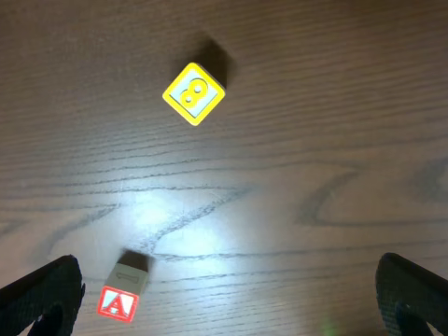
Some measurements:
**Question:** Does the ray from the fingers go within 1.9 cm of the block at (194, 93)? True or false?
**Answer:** False.

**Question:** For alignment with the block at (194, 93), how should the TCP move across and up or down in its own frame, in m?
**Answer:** left by 0.02; up by 0.03

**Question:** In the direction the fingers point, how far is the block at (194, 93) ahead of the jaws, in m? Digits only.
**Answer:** 0.12

